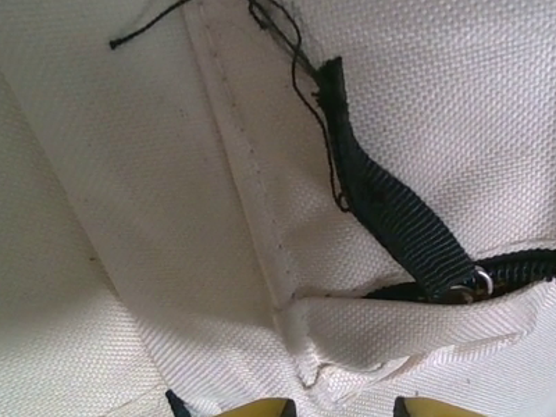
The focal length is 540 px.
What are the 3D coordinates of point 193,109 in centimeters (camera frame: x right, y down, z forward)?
(-1.4, -1.7, 9.6)

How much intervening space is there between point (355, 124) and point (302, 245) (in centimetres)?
3.1

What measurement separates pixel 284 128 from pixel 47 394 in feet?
0.24

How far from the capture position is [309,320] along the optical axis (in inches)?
4.53

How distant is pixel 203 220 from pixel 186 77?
0.03m

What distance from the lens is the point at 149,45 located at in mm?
91

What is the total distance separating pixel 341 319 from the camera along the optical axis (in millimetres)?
112

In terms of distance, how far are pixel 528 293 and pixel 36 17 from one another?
0.10 m

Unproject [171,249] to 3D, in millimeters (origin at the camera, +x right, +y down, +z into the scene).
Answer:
(-20, 8, 105)

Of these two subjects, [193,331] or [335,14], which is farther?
[193,331]

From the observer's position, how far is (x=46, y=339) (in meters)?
0.11

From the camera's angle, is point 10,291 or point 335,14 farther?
point 10,291

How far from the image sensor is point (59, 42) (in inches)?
3.49

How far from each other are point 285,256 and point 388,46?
47 mm

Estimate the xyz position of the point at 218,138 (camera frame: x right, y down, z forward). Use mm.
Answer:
(-10, -12, 98)

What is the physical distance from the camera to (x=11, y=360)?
110mm

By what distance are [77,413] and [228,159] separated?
0.07 metres

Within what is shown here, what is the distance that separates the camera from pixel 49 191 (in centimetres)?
10.3

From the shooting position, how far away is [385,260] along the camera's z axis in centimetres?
10.7

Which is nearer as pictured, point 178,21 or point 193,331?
point 178,21

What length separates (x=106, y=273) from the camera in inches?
4.33
